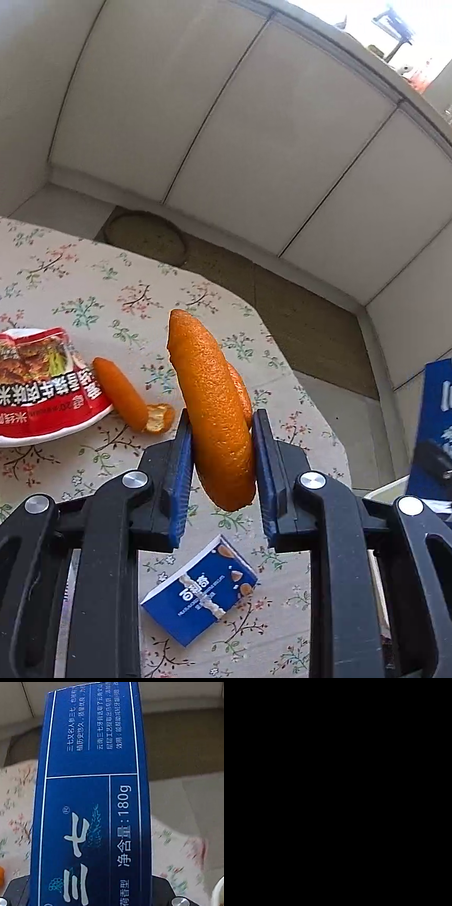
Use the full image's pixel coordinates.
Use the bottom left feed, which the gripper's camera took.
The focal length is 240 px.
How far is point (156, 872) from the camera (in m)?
0.28
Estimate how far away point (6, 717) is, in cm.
89.6
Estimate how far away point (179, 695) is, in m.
0.85
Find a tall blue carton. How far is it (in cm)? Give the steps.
Location: (94, 796)
Edges: (33, 819), (150, 820)
Apparent size = sqrt((150 - 33)^2 + (820 - 819)^2) = 117 px
Real size: about 4.1 cm
Distance = focal length * real size / apparent size = 240 * 4.1 / 117 = 8.4 cm
